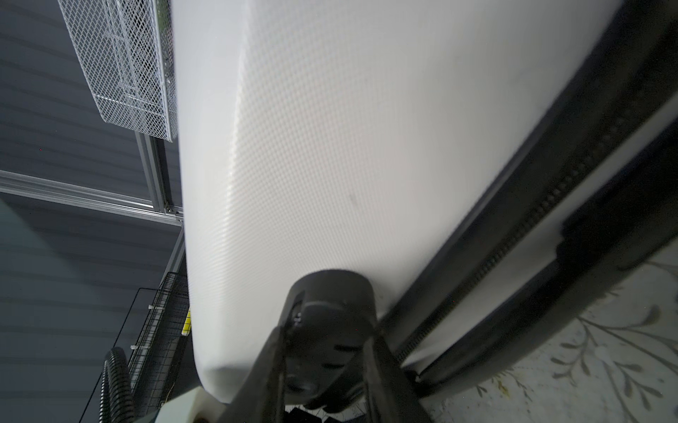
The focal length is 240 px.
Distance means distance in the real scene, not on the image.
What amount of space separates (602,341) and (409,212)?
0.158 metres

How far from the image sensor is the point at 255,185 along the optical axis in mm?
61

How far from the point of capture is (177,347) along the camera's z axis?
51.8cm

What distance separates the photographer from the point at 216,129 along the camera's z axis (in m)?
0.055

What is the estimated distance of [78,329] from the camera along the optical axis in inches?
22.78

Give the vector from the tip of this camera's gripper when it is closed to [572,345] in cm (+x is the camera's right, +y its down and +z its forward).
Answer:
(14.8, 2.8, 4.7)

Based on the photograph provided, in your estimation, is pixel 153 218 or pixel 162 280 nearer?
pixel 162 280

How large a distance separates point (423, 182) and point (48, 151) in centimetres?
93.7

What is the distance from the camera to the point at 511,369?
0.167 metres

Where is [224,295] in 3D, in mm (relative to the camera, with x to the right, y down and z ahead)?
(-37, 30, 86)

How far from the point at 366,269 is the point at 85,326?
32.72 inches

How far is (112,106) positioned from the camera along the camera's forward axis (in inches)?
15.22

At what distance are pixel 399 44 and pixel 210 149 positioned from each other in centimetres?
4.7

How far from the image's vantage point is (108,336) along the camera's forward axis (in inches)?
23.30

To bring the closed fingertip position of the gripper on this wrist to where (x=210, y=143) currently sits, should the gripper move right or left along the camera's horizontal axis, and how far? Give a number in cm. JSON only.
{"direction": "left", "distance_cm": 2.7}

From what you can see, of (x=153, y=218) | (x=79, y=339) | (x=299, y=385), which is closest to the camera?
(x=299, y=385)

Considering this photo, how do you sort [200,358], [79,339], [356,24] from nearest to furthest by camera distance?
[356,24], [200,358], [79,339]

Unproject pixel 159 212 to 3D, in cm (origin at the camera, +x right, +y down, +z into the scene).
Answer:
(-54.6, 2.0, 77.8)

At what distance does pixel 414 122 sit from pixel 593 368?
18.2cm

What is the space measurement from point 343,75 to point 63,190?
101.8 cm

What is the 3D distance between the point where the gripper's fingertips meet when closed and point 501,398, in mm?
166

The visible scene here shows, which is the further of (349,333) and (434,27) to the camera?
(349,333)

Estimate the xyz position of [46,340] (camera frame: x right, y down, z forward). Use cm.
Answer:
(-64.6, 29.3, 54.9)

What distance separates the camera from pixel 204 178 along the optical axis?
0.208 ft

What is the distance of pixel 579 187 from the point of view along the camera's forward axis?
0.062 metres

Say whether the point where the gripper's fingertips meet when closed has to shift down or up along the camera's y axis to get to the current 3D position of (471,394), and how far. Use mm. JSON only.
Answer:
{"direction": "down", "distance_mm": 91}

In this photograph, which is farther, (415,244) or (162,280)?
(162,280)
